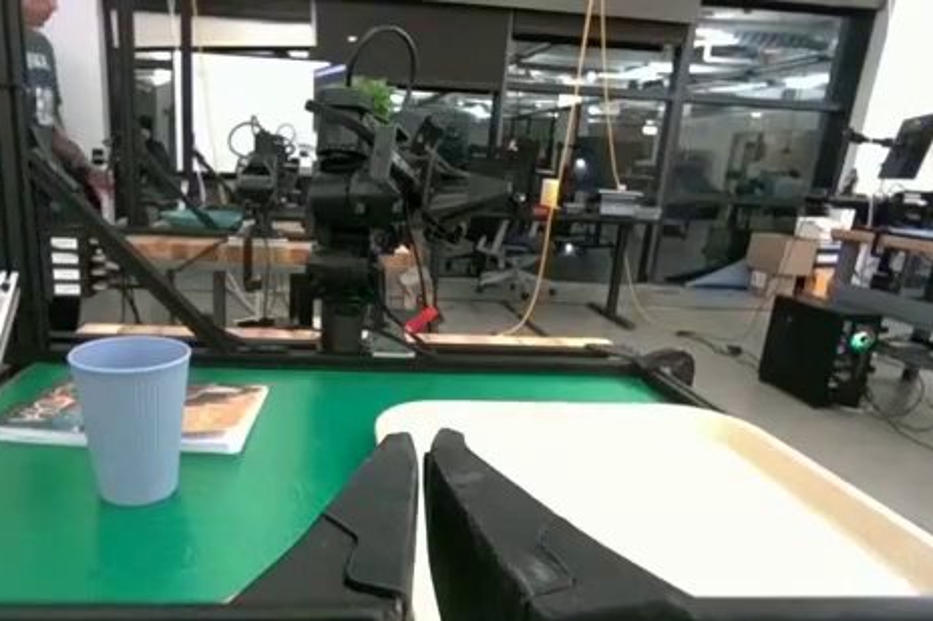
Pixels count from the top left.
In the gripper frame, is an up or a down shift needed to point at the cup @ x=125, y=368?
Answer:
down
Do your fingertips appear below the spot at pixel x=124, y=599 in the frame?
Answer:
no
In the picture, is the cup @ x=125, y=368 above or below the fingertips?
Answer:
above
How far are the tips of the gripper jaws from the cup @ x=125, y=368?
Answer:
about 416 mm
